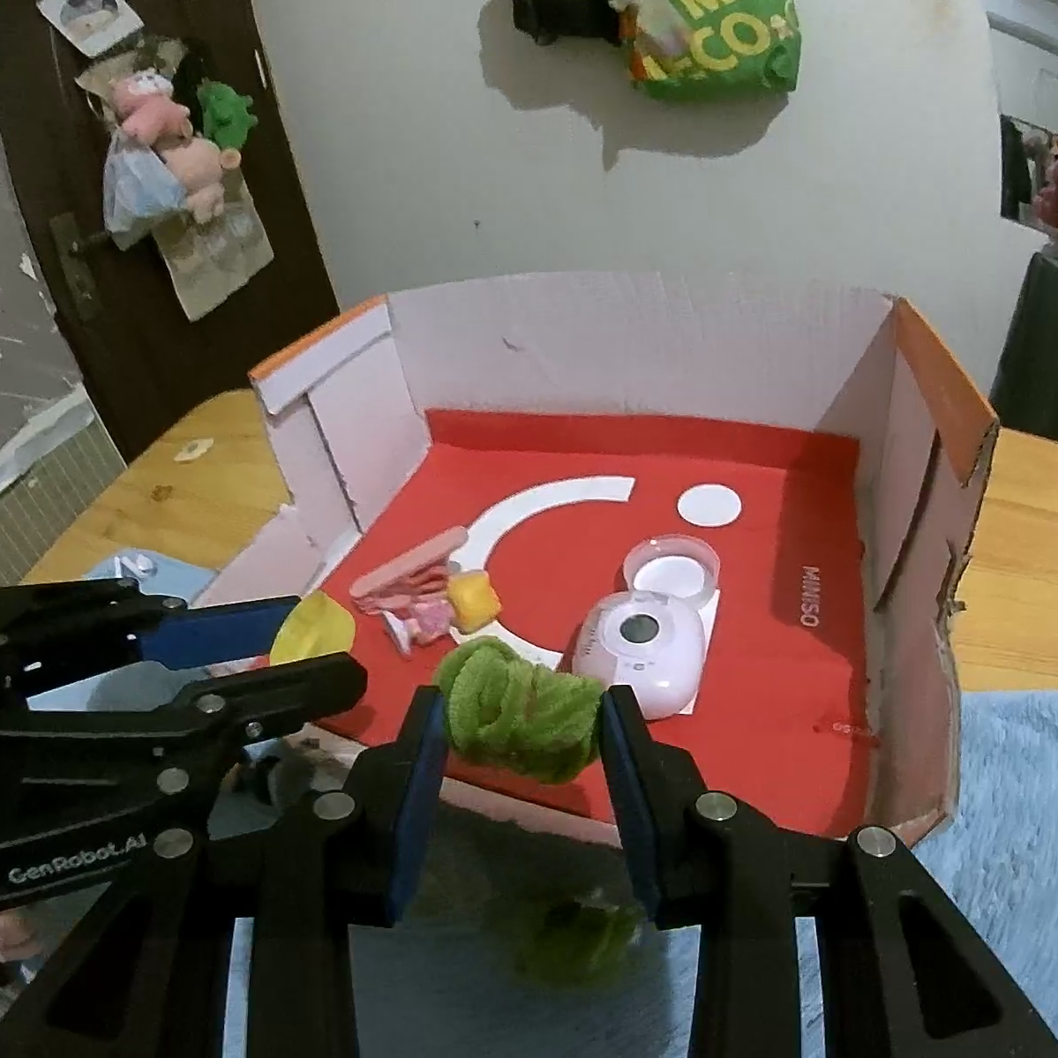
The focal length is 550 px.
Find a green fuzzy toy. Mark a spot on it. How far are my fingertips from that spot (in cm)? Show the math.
Where the fingertips would meet: at (524, 713), depth ~ 12.9 cm
Green fuzzy toy: at (516, 715), depth ~ 11.3 cm
Ahead = object depth - fingertip depth = 11.3 - 12.9 = -1.6 cm
Right of the fingertips ~ -0.2 cm
Down from the fingertips ~ -0.4 cm
Distance = sqrt(ahead**2 + right**2 + down**2) = sqrt((-1.6)**2 + (-0.2)**2 + (-0.4)**2) = 1.7 cm
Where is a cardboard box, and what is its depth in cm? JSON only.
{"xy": [433, 404], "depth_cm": 32.9}
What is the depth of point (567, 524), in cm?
27.3
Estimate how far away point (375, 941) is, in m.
0.144
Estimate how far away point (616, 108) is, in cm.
83.2
